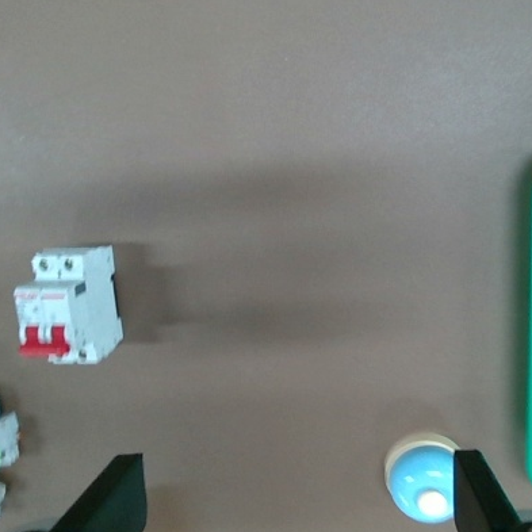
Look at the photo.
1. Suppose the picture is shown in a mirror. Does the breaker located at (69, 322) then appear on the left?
no
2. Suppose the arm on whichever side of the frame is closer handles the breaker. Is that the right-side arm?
no
